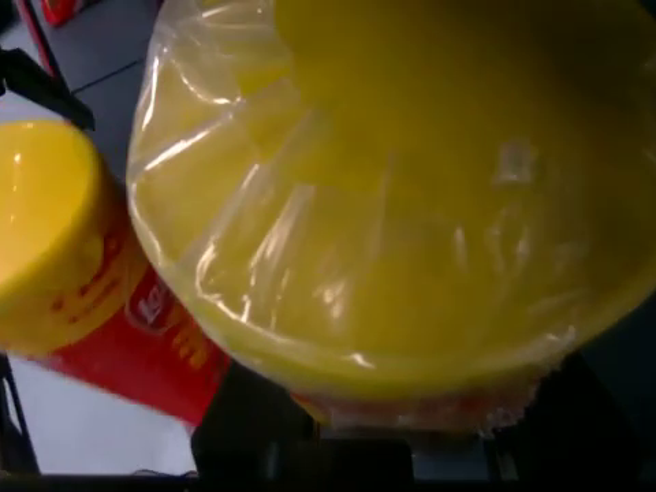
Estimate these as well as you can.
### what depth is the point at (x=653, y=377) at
Depth: 0.258 m.

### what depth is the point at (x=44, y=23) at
Depth: 0.644 m.

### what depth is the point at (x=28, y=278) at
Depth: 0.105 m.

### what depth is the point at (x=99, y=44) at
Depth: 0.585 m.

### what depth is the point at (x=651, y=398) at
Depth: 0.254 m.

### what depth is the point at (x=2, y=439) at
Depth: 0.467 m.

